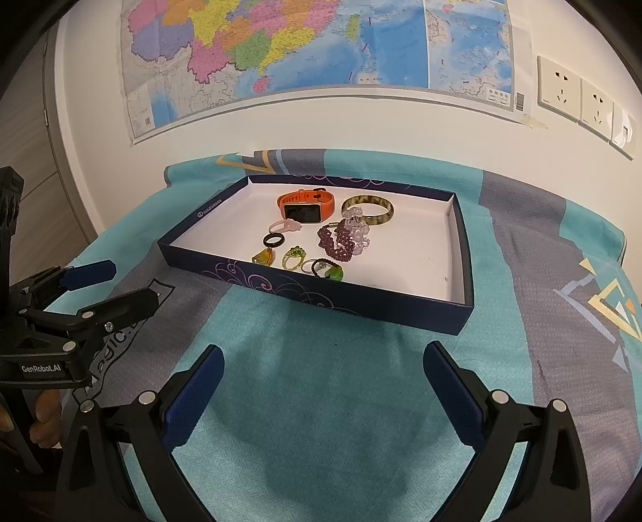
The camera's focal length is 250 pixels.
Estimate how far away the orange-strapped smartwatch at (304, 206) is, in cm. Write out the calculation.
Real size ≈ 6.2 cm
Edge pixels: (279, 208), (334, 204)
Size in pixels = √((334 - 279)² + (208 - 204)²) = 55 px
Distance from the camera = focal length × real size / size in pixels = 250 × 6.2 / 55 = 28.2 cm
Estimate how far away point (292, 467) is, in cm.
10.2
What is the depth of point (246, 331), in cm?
17.4
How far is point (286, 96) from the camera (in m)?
0.331
